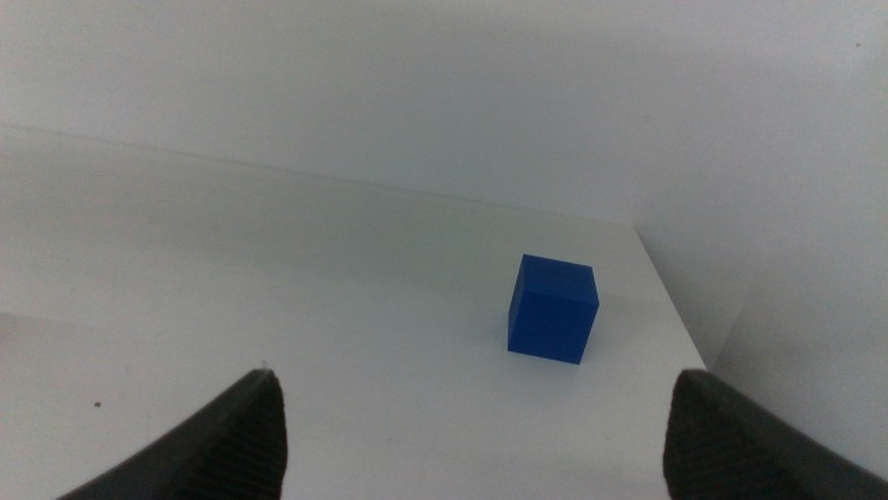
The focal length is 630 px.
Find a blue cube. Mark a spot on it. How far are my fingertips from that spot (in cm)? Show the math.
Where the fingertips would meet: pixel (479, 416), depth ≈ 11.9 cm
Blue cube: pixel (552, 310), depth ≈ 40.0 cm
Ahead = object depth − fingertip depth = 40.0 − 11.9 = 28.1 cm
Right of the fingertips ≈ 6.3 cm
Down from the fingertips ≈ 0.8 cm
Total distance = √(ahead² + right² + down²) = √(28.1² + 6.3² + 0.8²) = 28.8 cm
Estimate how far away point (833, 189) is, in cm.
57.7
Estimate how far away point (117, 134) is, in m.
0.629
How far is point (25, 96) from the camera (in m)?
0.614
